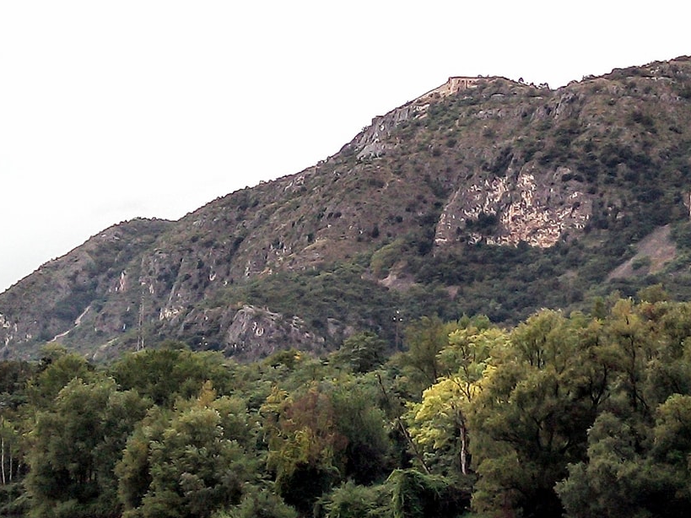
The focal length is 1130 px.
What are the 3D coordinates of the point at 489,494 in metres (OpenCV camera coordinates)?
(6.89, 11.29, 52.95)

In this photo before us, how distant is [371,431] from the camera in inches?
2726

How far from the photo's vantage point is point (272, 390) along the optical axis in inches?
3043

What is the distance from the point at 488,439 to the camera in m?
53.8

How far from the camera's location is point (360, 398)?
70539mm

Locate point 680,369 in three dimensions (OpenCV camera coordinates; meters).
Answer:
(14.26, 4.64, 46.68)

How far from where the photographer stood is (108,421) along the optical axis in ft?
235

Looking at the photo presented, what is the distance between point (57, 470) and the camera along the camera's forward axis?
71.9m

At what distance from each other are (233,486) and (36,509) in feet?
49.1

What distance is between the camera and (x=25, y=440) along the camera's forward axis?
247 feet

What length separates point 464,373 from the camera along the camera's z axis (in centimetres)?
7168

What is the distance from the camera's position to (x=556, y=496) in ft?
171

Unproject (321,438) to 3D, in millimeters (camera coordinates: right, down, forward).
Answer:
(-1402, 10644, 66835)
